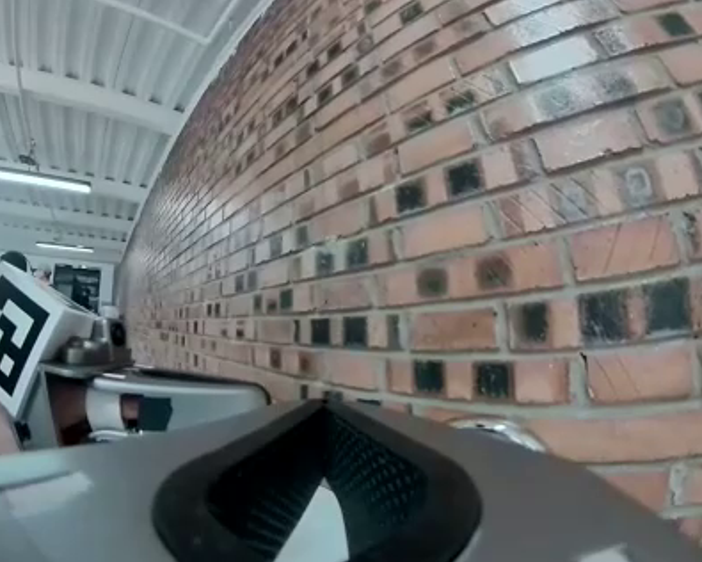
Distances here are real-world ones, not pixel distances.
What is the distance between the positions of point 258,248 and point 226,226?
8.86 inches

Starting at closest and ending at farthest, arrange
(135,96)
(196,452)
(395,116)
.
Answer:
(196,452) < (395,116) < (135,96)

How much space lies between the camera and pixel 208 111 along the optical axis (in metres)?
1.09

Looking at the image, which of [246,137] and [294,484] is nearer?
[294,484]

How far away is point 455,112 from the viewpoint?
320 mm

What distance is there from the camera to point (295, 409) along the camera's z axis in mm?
96

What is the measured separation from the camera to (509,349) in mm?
271

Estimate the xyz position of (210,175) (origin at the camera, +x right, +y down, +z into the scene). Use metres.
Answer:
(-0.544, -0.415, 0.921)

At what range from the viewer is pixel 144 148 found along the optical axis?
216.1 centimetres

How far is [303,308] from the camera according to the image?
494 mm

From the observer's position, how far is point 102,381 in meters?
0.10

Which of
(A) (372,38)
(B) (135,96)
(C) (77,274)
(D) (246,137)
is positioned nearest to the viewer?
(A) (372,38)

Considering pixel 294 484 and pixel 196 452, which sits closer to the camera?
pixel 196 452

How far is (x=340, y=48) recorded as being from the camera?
1.573 feet

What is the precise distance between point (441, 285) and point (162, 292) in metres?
1.55

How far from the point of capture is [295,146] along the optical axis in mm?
549

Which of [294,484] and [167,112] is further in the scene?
[167,112]

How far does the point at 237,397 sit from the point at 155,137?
120.02 inches

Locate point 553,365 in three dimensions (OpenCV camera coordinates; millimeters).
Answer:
(209, 87, 239)

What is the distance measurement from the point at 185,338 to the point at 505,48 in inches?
49.52

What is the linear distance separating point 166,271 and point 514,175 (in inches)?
61.94

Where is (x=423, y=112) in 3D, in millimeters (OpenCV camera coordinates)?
(111, -244, 351)

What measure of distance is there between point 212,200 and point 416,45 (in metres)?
0.81
